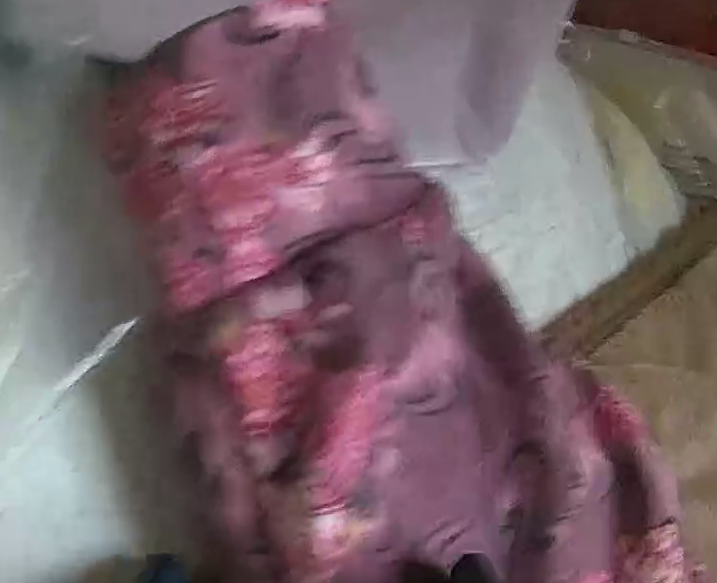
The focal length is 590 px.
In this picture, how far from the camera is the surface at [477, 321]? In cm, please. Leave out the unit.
14.2
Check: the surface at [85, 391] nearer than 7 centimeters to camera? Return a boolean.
false
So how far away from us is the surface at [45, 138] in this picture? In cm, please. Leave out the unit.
11.6
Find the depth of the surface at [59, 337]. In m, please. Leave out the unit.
0.102
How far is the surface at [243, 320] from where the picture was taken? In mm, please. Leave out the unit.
102
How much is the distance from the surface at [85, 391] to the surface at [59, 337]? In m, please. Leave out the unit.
0.012
